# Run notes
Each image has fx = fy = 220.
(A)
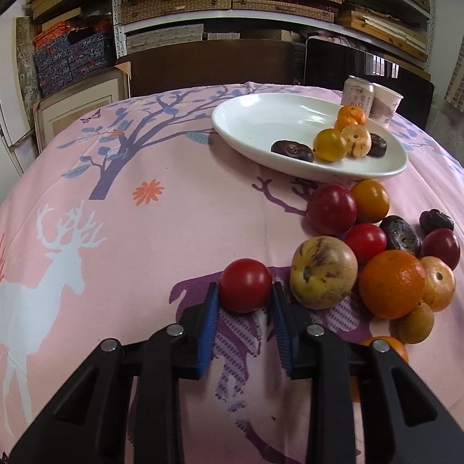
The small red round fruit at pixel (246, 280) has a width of 1.1 inches.
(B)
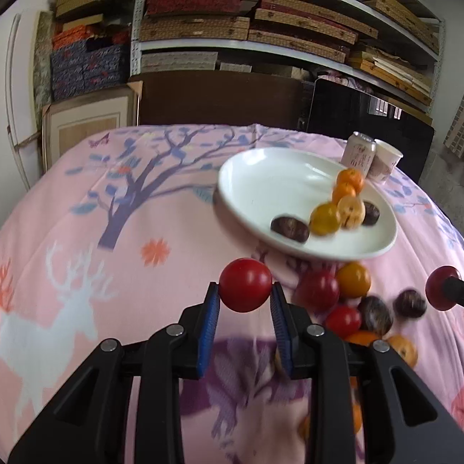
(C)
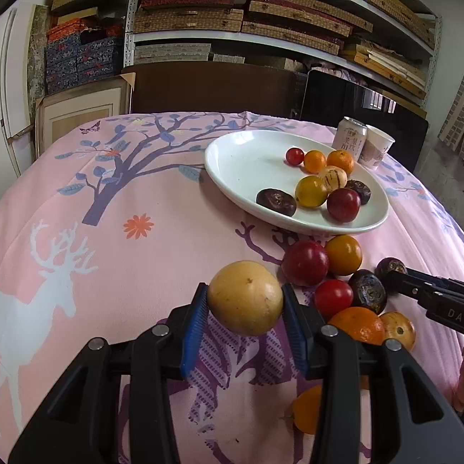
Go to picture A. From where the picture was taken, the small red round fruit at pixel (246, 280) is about 4.3 inches away.
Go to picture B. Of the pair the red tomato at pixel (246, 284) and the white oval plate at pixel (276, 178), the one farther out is the white oval plate.
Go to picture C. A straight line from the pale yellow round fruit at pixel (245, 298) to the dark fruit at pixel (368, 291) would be 4.9 inches long.
